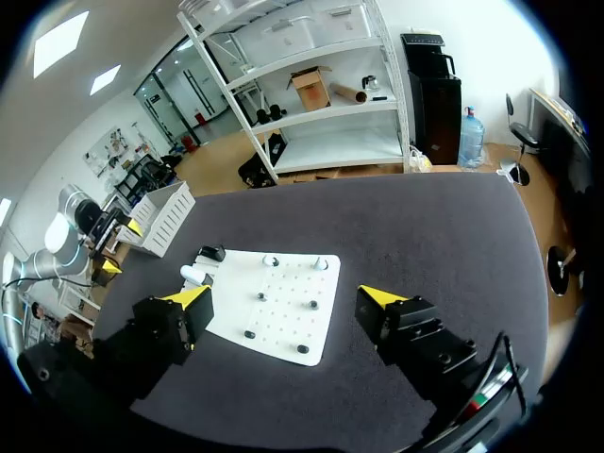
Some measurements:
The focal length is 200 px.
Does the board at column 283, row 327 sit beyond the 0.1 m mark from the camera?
yes

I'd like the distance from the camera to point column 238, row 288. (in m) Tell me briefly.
Around 0.309 m.

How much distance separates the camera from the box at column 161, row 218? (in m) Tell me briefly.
Estimated at 0.465 m.

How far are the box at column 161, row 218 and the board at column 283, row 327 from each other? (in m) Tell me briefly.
~0.435 m

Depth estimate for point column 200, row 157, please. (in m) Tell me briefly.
Roughly 3.416 m.

